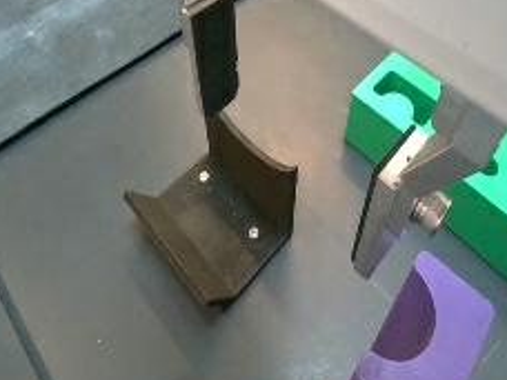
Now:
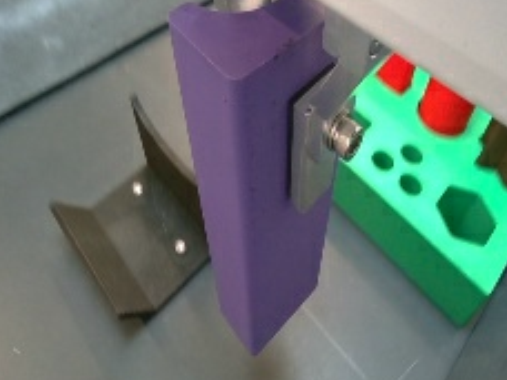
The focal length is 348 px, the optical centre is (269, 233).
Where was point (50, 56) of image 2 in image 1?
[102, 47]
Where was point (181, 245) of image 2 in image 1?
[254, 232]
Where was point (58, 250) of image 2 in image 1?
[128, 239]
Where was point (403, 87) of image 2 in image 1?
hidden
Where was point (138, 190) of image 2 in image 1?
[205, 178]
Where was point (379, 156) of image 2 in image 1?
hidden
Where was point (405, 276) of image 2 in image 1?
[479, 258]
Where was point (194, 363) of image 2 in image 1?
[278, 348]
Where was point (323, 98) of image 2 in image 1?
moved
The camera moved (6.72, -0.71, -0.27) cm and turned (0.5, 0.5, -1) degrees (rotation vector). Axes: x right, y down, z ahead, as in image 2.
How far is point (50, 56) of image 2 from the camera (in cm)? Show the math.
Match in image 1: (102, 47)
Lens distortion: small, but non-square pixels can throw off triangulation
Depth ≈ 43.6 cm
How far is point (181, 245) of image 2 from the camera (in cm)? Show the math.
Match in image 1: (254, 232)
Lens distortion: small
With the camera's turn undone = (254, 232) rotated by (-0.5, -0.5, 1) degrees = (251, 235)
Parallax in x = 251 - 181 = 70 px
Pixels from centre = 251 - 269 = -18 px
Depth = (focal length × move right - pixels from centre × move ahead) / parallax = (348 × 6.72 - (-18) × (-0.27)) / 70 = (2338.56 - 4.86) / 70 = 2333.7 / 70 = 33.3 cm
